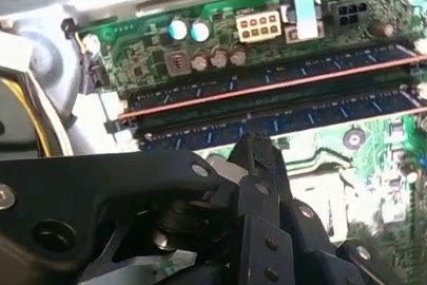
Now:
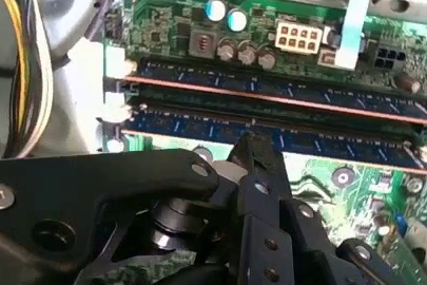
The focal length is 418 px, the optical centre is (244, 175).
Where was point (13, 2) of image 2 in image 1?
[15, 86]
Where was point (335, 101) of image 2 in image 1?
[312, 72]
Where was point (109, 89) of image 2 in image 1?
[112, 131]
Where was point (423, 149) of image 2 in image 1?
[419, 87]
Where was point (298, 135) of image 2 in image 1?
[293, 115]
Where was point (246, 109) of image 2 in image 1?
[239, 107]
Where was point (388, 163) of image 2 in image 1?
[385, 112]
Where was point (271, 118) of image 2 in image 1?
[264, 107]
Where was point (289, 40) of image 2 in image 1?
[252, 31]
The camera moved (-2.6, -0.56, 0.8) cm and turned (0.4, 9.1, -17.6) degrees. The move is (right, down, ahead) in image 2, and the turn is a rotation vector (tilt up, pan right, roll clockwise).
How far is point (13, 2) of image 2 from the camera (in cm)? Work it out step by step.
In image 1: (15, 86)
Lens distortion: small
Corrected for the turn = (15, 86) rotated by (-0.4, -9.1, 17.6) degrees = (-36, -2)
Disparity in x = -36 - 13 = -49 px
Pixels from centre = -36 - 244 = -280 px
Depth = (focal length · move right - pixels from centre · move ahead) / disparity = (418 · (-2.6) - (-280) · 0.8) / (-49) = (-1086.8 - (-224)) / (-49) = -862.8 / (-49) = 17.6 cm
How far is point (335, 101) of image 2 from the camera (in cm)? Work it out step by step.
In image 1: (312, 72)
Lens distortion: small
Corrected for the turn = (312, 72) rotated by (-0.4, -9.1, 17.6) degrees = (273, 92)
Disparity in x = 273 - 335 = -62 px
Pixels from centre = 273 - 244 = 29 px
Depth = (focal length · move right - pixels from centre · move ahead) / disparity = (418 · (-2.6) - 29 · 0.8) / (-62) = (-1086.8 - 23.2) / (-62) = -1110 / (-62) = 17.9 cm
